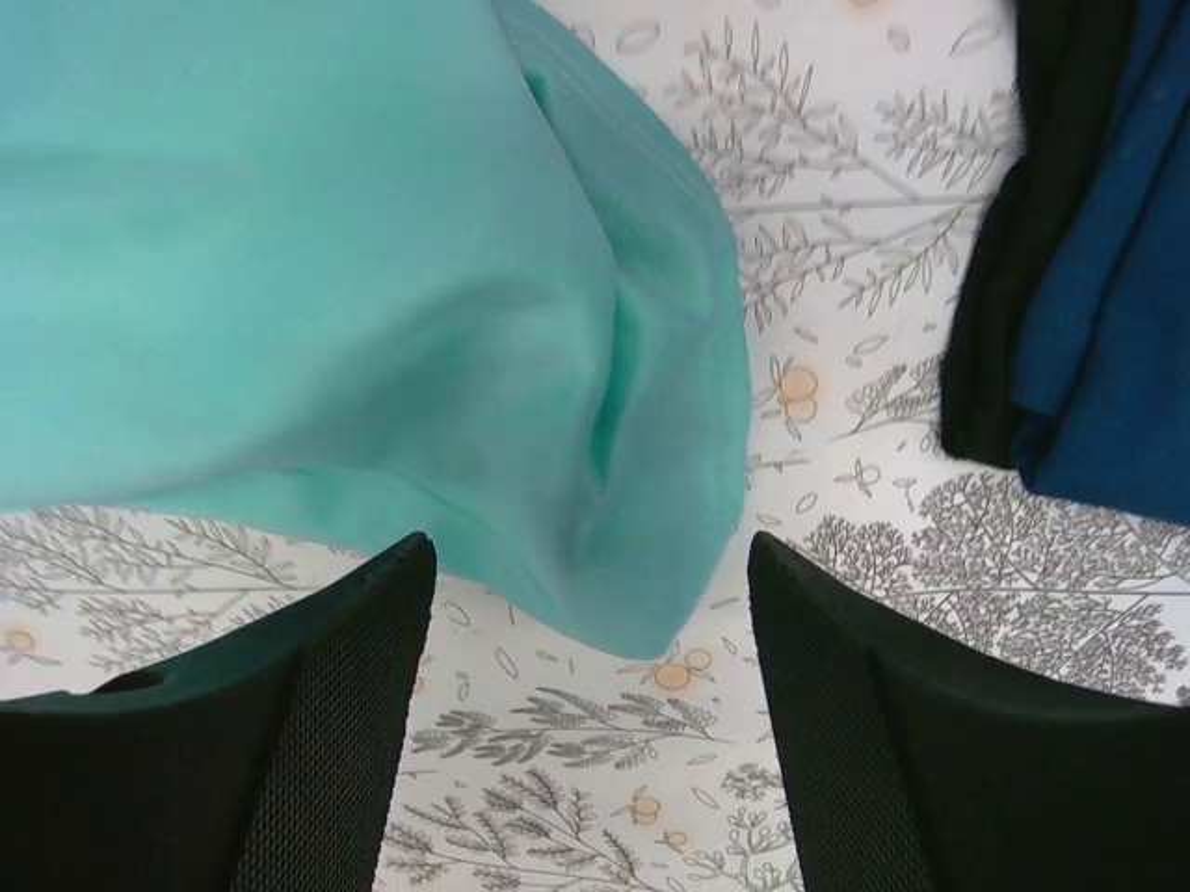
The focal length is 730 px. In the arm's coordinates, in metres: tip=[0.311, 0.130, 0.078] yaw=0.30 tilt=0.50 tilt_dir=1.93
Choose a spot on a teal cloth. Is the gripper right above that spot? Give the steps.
Teal cloth: at (320, 348)
Where the gripper would land: (598, 453)
Gap right in the image ≈ -0.066 m
Gap up in the image ≈ 0.032 m
Image right, in the arm's axes = (cos(yaw), sin(yaw)) = (cos(0.30), sin(0.30)) = (0.955, 0.296)
Image up, in the arm's axes = (-sin(yaw), cos(yaw)) = (-0.296, 0.955)
Move = gap right × image right + gap up × image up = -0.066 × (0.955, 0.296) + 0.032 × (-0.296, 0.955) = (-0.073, 0.011) m
New position = tip + move = (0.311, 0.130) + (-0.073, 0.011) = (0.238, 0.141) m
Distance to move = √((-0.073)² + 0.011²) = 0.074 m
Lined up (within 0.02 m)? 0.074 ≥ 0.02, so no
